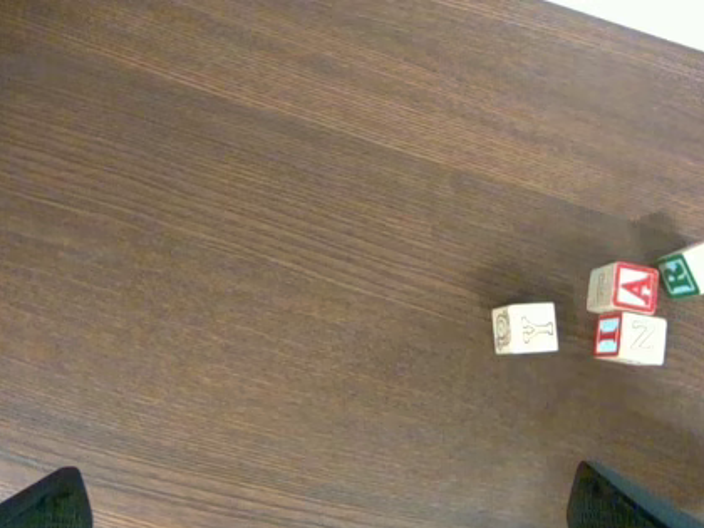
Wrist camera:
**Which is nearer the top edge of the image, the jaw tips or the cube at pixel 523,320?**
The cube at pixel 523,320

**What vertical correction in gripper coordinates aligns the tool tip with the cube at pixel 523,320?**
Down: 3.5 inches

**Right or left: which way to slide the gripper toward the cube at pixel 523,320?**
Right

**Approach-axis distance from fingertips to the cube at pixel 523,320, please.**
9.1 inches

